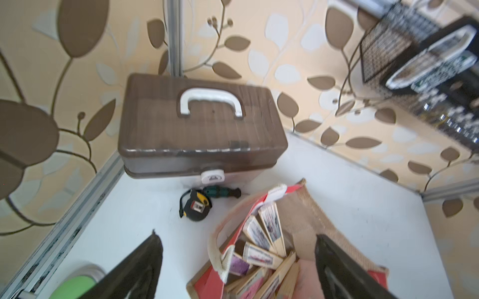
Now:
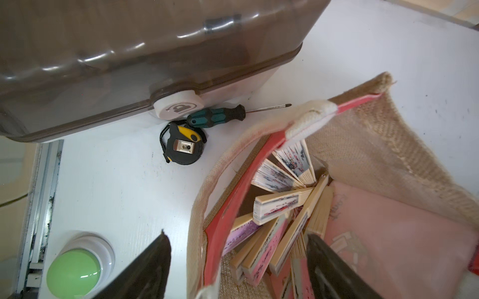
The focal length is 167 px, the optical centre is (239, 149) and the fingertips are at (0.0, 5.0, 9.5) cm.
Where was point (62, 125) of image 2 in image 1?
[151, 173]
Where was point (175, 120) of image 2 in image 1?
[195, 188]
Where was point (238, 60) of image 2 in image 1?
[244, 162]
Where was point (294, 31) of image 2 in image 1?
[272, 156]
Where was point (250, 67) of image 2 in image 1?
[248, 167]
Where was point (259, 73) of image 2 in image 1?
[252, 171]
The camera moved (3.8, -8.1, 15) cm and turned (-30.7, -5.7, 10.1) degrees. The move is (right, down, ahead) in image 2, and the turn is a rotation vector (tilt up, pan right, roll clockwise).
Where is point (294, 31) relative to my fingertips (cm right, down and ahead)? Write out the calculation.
In image 1: (272, 156)
Lens distortion: small, but non-square pixels can throw off triangulation
Depth ≈ 15.3 cm
Right of the camera ≈ 5.1 cm
Down from the camera ≈ -10.1 cm
Offset = (right, down, depth) - fingertips = (5.1, -10.1, 15.3) - (0.0, 5.0, 9.5) = (5.1, -15.1, 5.8) cm
Is that point where the fingertips would close? no
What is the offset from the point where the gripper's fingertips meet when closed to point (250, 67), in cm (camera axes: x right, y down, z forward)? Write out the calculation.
In image 1: (248, 167)
Lens distortion: small, but non-square pixels can throw off triangulation
Depth ≈ 18.4 cm
Right of the camera ≈ 1.3 cm
Down from the camera ≈ -8.4 cm
Offset = (right, down, depth) - fingertips = (1.3, -8.4, 18.4) - (0.0, 5.0, 9.5) = (1.3, -13.4, 8.9) cm
Is that point where the fingertips would close? no
